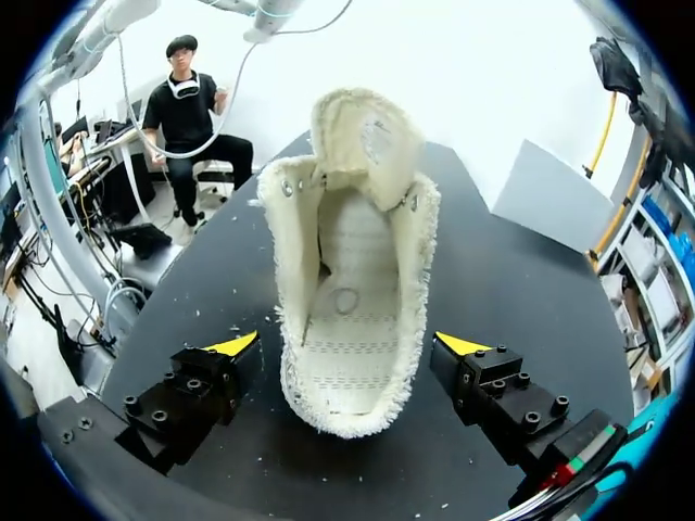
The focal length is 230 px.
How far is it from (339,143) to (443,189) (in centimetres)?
26.2

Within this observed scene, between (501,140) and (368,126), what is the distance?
1.010 ft

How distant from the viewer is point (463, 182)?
39.2 centimetres

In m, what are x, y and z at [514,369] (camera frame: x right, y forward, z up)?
(0.063, 0.064, -0.043)

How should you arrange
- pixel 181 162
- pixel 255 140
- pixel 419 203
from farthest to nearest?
pixel 255 140 > pixel 181 162 > pixel 419 203

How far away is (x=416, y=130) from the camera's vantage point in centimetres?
11.5

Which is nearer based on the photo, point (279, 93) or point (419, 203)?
point (419, 203)

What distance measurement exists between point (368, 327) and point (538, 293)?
225 millimetres

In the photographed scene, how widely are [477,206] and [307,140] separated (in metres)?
0.371

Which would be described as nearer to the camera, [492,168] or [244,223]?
[244,223]

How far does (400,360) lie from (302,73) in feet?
5.181

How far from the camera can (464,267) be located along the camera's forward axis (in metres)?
0.225

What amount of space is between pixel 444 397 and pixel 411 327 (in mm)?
75

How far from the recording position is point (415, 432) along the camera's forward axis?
0.110 meters

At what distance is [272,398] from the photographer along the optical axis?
0.388 ft

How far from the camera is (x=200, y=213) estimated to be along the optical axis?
4.443 ft

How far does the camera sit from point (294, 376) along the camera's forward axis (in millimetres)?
95

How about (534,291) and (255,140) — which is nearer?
(534,291)

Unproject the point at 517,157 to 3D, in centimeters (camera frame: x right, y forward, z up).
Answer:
(24.9, 24.8, 14.8)

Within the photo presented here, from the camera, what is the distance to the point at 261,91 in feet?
3.829

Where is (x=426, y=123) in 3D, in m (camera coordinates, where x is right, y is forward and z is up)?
(0.475, 1.185, 0.834)

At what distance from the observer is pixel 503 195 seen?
0.296 m

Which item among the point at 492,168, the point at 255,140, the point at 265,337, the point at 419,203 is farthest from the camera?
the point at 255,140
